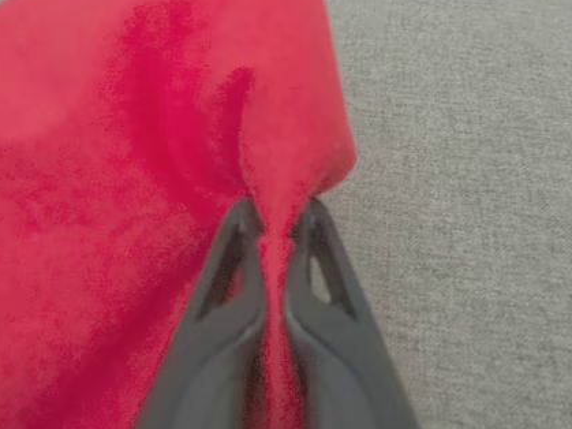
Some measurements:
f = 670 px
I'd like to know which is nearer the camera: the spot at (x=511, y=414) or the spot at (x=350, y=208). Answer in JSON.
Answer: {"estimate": "spot at (x=511, y=414)"}
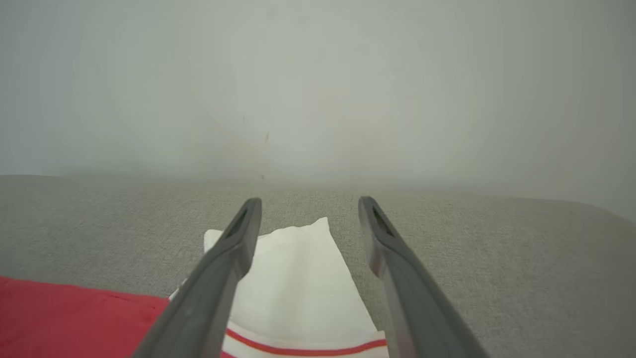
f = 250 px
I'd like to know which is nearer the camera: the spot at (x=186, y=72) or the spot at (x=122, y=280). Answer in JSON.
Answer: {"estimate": "spot at (x=122, y=280)"}
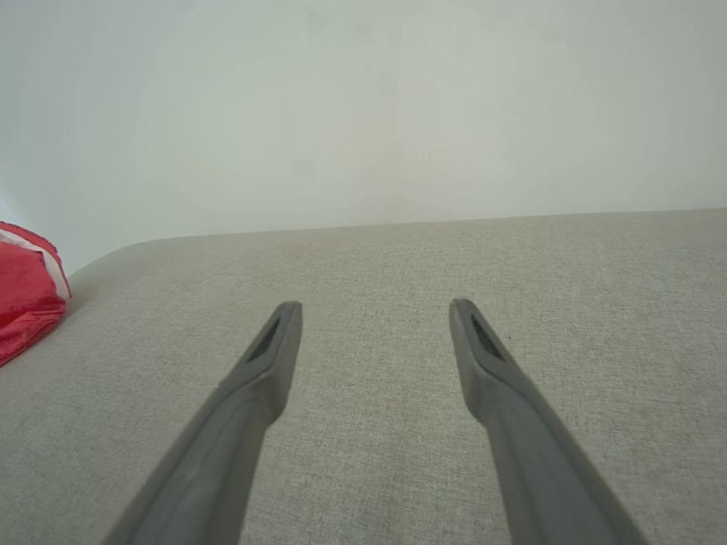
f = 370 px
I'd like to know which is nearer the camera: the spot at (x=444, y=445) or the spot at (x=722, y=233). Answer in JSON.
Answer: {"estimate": "spot at (x=444, y=445)"}
